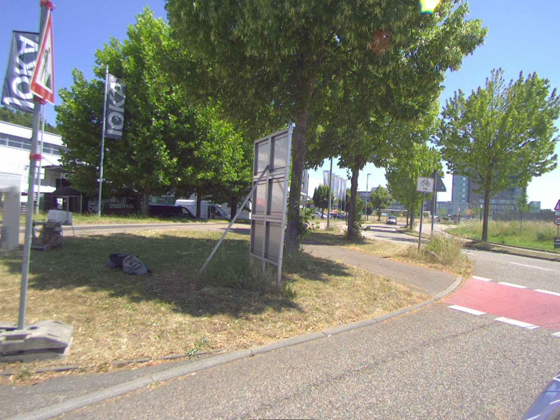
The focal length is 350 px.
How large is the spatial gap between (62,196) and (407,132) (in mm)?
17465

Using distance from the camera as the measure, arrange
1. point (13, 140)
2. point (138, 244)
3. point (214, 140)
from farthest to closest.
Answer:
point (13, 140) → point (214, 140) → point (138, 244)

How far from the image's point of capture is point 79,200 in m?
18.5

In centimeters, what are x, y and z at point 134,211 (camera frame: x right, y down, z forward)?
(-798, 10, 1913)

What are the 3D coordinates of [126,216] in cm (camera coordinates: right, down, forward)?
(-750, 30, 1705)

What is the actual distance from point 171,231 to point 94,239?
135 inches

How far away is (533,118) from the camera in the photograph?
681 inches

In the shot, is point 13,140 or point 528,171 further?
point 13,140

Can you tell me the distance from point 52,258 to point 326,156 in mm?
10472

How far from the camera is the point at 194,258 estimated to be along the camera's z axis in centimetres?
754

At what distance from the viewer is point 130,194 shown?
20.2m

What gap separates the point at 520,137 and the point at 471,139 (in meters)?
4.59

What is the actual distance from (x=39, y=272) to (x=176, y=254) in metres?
2.56

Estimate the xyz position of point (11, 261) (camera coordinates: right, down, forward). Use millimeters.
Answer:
(-4821, 882, 6313)

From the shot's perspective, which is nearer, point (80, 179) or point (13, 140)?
point (80, 179)

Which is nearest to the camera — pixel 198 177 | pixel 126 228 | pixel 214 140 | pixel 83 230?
pixel 83 230

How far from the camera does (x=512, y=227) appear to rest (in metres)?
33.2

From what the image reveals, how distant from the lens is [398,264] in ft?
30.0

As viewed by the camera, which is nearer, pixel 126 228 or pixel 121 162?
pixel 126 228

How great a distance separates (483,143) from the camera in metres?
18.0

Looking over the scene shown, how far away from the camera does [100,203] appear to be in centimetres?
1612

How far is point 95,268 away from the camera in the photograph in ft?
20.1

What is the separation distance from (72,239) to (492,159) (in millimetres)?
21478
